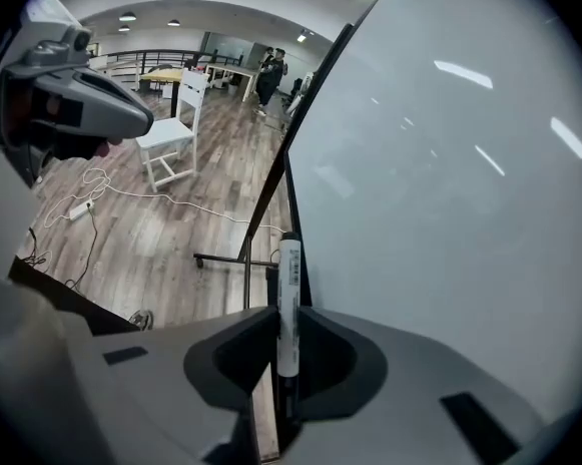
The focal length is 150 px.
Question: Which of the marker at (286,306) and the spot at (217,244) is at the front, depth-wise?
Answer: The marker at (286,306).

Question: Which of the spot at (273,228) and the spot at (251,119) is at the front, depth-wise?
Answer: The spot at (273,228).

Question: Which of the spot at (330,265) and the spot at (183,241) is at the front, depth-wise?
Answer: The spot at (330,265).

